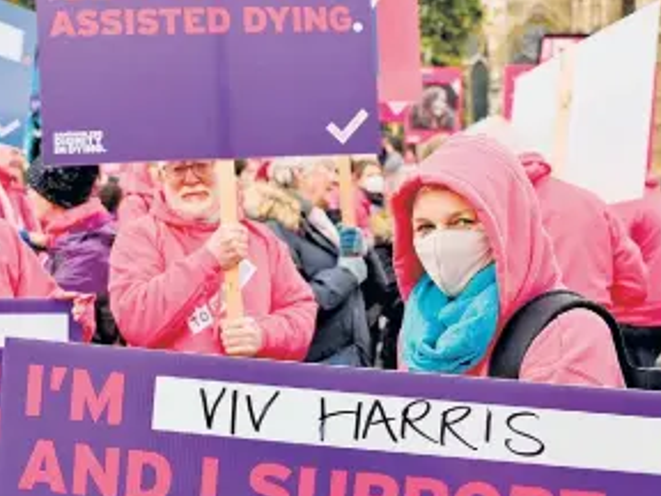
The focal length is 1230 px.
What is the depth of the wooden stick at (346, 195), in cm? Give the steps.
Edge pixels: (345, 155), (351, 226)
Physical size: about 26.1 cm
Size in pixels = sqrt((351 - 345)^2 + (226 - 155)^2) = 71 px
Depth = focal length * physical size / size in pixels = 1230 * 26.1 / 71 = 452.2 cm
